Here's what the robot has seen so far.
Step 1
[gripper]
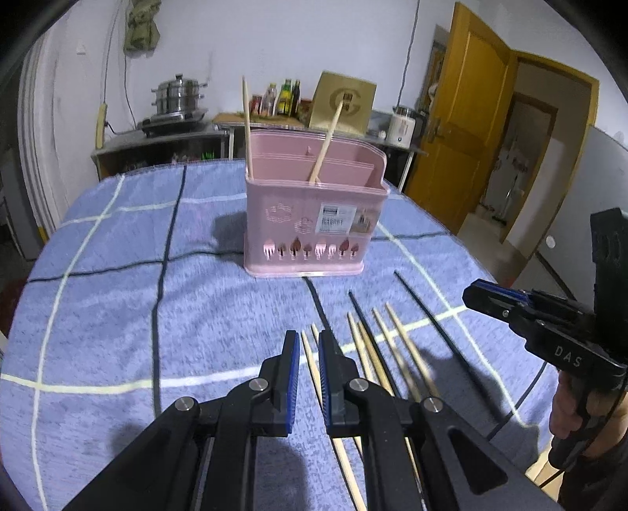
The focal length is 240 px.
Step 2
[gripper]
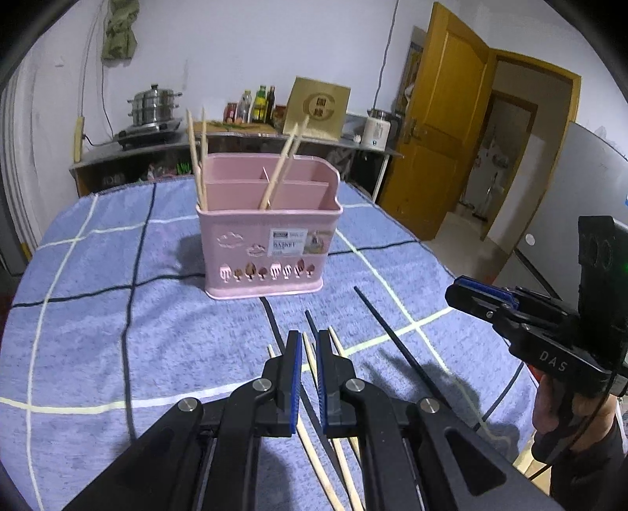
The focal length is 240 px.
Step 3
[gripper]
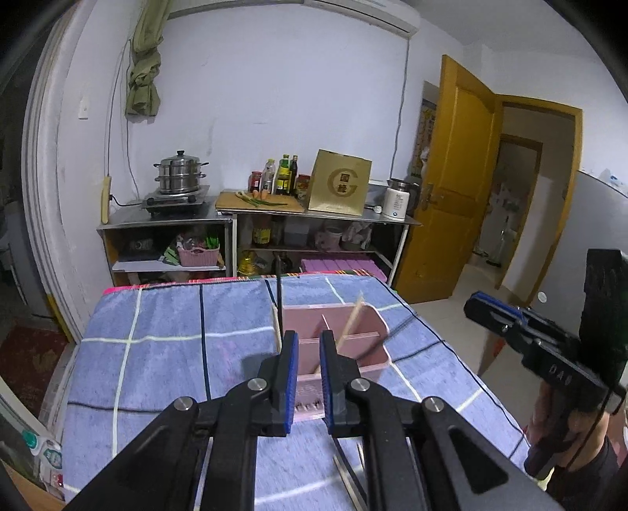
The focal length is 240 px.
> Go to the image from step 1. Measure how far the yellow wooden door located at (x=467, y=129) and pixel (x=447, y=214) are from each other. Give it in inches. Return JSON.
{"value_in": 29.2}
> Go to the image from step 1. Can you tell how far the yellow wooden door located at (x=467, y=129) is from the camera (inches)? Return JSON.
{"value_in": 47.2}
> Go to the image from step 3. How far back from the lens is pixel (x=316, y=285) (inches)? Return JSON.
{"value_in": 24.5}
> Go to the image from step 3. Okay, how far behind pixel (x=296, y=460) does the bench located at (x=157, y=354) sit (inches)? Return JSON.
{"value_in": 4.0}
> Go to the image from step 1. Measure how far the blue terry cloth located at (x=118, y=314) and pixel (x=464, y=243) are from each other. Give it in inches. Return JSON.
{"value_in": 100.0}
